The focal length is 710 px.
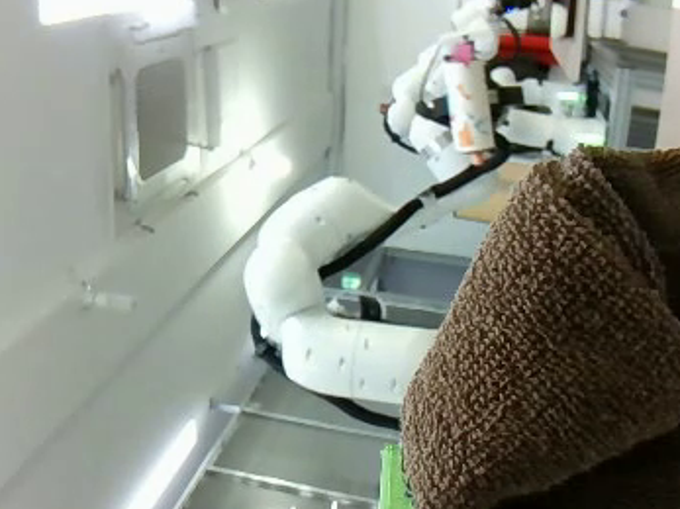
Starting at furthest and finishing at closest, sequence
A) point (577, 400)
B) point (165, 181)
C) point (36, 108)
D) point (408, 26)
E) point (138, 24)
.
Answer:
point (408, 26), point (165, 181), point (138, 24), point (36, 108), point (577, 400)

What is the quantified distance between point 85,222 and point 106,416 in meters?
0.899

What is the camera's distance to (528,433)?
10.8cm

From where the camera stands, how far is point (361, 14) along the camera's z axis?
5836 mm

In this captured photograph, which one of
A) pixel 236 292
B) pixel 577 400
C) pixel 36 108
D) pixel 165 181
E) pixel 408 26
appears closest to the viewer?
pixel 577 400

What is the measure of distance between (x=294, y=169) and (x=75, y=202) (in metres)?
2.631

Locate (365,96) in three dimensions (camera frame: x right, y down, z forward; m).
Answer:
(0.225, -1.337, 5.960)

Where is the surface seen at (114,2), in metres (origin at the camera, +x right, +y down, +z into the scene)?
(-0.885, -1.014, 2.639)

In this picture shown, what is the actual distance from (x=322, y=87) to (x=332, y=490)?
315.6 centimetres

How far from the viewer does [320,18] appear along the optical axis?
5.357m

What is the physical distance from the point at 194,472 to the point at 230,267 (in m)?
1.220

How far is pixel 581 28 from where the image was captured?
1952mm

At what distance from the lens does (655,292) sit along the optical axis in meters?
0.105

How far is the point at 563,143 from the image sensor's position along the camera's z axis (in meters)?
2.235

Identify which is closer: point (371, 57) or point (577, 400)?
point (577, 400)

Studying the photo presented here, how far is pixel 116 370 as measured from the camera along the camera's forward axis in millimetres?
3024

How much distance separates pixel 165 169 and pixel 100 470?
4.682 feet

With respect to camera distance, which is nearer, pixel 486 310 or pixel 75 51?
pixel 486 310

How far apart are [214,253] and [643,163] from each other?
152.11 inches

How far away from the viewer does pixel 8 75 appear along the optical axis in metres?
2.094

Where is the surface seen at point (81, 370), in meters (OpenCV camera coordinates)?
(-1.044, 0.470, 2.737)

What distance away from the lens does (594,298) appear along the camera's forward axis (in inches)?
4.10
